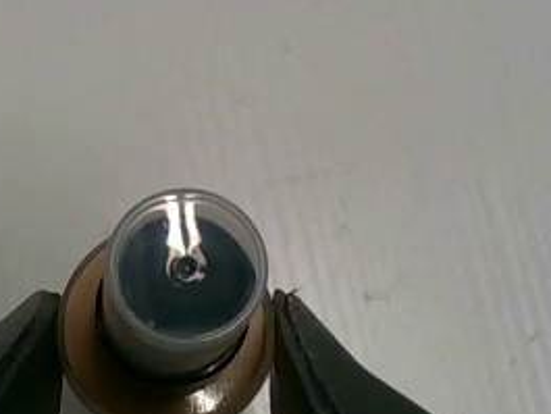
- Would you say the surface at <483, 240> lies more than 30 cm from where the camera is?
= No.
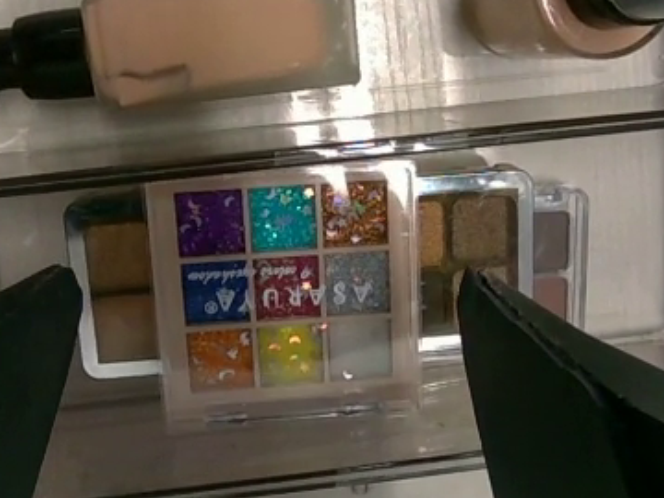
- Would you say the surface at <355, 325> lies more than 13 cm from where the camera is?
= Yes.
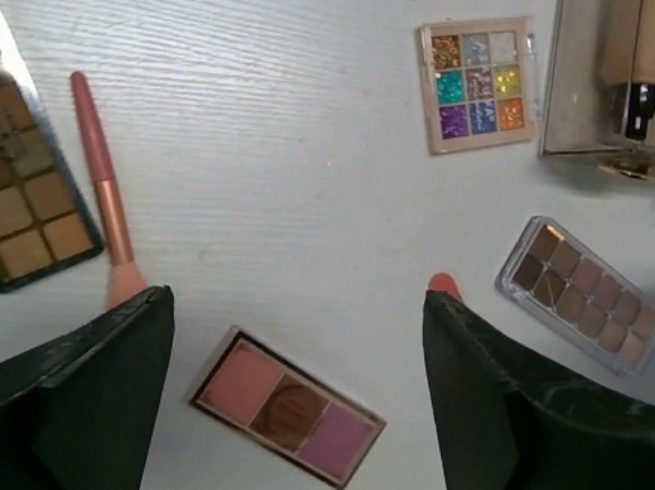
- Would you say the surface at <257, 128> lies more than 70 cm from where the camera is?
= No.
